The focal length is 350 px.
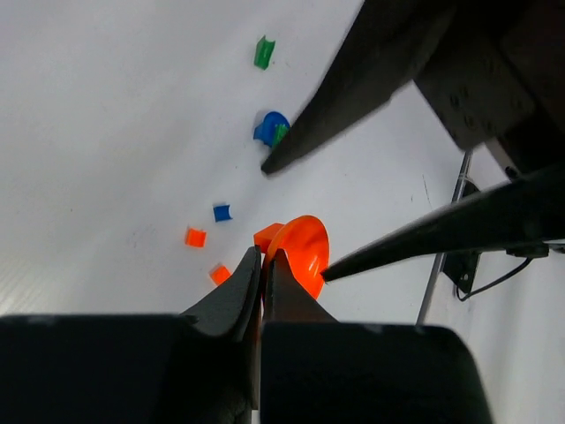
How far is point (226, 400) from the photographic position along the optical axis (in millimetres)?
63

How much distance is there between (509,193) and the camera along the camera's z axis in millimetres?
90

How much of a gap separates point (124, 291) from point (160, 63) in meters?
0.229

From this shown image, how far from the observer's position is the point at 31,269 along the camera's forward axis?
26.6 centimetres

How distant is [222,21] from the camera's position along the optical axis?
40.2 centimetres

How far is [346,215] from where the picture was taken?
1.518 ft

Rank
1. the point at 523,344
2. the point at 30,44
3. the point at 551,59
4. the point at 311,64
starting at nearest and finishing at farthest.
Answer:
the point at 551,59 → the point at 30,44 → the point at 311,64 → the point at 523,344

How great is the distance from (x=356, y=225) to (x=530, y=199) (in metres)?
0.387

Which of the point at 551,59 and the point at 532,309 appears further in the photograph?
the point at 532,309

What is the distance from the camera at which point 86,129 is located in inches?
11.97

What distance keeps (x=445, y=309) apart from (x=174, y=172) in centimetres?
45.9

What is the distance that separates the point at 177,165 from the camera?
34.5cm

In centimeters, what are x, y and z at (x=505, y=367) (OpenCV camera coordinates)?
(41.5, 28.4, 63.2)

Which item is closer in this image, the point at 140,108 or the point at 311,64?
the point at 140,108

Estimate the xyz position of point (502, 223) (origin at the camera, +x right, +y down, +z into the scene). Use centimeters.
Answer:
(5.9, 0.2, 9.1)

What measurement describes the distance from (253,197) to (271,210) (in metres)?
0.026

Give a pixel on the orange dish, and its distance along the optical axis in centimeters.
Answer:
(307, 252), 15.6 centimeters

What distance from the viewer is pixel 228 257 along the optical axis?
36.0cm
